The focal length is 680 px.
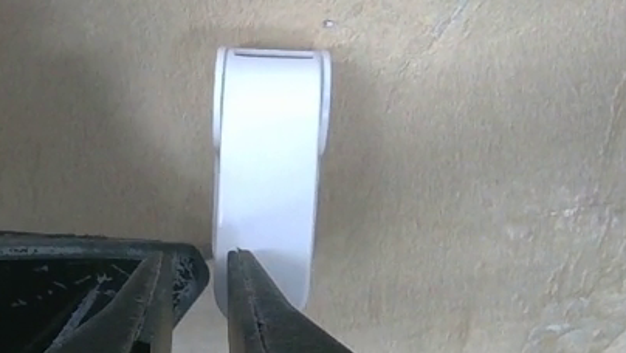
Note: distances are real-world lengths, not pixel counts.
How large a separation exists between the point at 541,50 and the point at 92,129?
4.71 inches

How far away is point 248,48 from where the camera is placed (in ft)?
0.583

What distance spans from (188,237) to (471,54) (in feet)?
0.295

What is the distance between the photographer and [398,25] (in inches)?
7.07

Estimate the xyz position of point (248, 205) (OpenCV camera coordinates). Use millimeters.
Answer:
(-15, 6, 150)

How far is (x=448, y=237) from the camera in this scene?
0.193 meters

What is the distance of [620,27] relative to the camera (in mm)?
184

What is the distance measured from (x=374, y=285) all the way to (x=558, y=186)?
0.183 ft

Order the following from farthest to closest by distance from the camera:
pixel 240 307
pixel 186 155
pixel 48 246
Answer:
pixel 186 155, pixel 48 246, pixel 240 307

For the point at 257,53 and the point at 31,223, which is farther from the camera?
the point at 31,223

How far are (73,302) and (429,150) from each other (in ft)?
0.330

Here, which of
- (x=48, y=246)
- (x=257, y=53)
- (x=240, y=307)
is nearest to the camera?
(x=240, y=307)

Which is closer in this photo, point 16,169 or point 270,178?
point 270,178

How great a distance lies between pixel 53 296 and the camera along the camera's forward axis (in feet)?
0.458

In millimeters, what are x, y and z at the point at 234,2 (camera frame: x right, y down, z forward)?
(-21, -45, 175)

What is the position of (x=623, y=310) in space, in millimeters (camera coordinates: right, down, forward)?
(85, 38, 201)

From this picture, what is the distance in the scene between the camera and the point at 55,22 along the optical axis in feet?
0.565

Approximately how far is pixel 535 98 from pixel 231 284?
0.100 m

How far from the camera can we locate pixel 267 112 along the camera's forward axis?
0.491 ft

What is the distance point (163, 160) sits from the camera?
18.2 centimetres

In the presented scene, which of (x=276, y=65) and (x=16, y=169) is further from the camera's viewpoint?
(x=16, y=169)

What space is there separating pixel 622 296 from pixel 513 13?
8.5cm

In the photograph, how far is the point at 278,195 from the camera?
150mm
